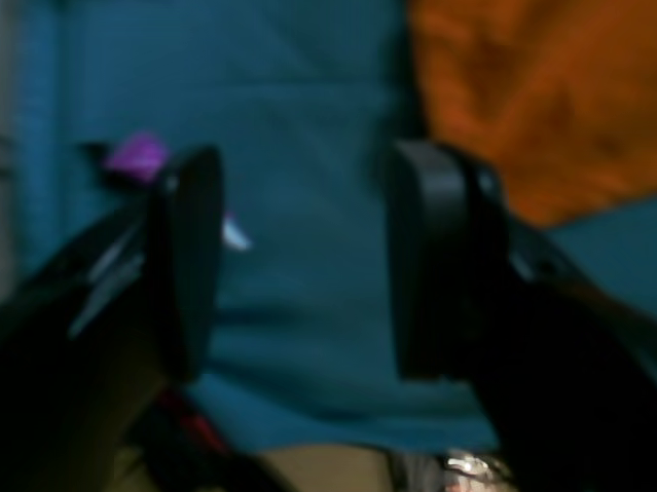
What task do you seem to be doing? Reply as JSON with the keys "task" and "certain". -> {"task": "possibly reaching to pick something up from the teal cloth", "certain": false}
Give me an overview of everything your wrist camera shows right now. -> My two dark gripper fingers are open over a teal cloth-like surface, with a bright orange cloth at the upper right. A small object with a purple end and a whitish tip is partly hidden behind the left finger. The picture is dim and blurry, and along the bottom edge there are dark, red and shiny bits that I can't identify.
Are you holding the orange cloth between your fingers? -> No, it isn't.
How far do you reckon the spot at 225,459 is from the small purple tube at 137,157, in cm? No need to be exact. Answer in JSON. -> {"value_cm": 15}
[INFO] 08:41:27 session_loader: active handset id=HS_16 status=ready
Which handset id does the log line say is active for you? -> The active handset id is HS_16.
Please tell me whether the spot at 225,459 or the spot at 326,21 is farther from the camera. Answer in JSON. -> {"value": "spot at 326,21"}
